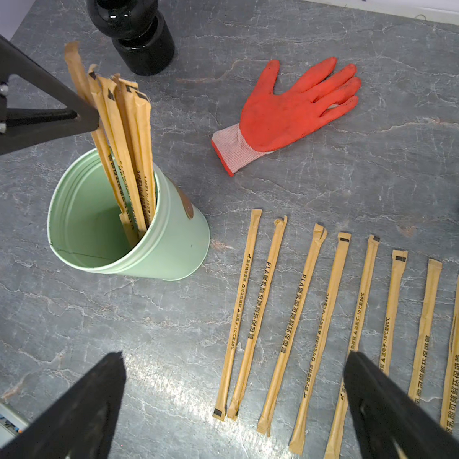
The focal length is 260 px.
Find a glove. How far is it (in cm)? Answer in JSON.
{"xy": [291, 103], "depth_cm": 37.2}
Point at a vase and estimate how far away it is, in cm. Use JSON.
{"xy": [144, 39], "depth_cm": 39.2}
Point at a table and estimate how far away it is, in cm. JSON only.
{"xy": [379, 178], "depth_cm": 33.6}
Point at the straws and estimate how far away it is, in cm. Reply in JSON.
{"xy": [124, 119], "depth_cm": 17.3}
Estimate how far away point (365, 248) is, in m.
0.319
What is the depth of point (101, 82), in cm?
17.2
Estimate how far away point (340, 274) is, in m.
0.316
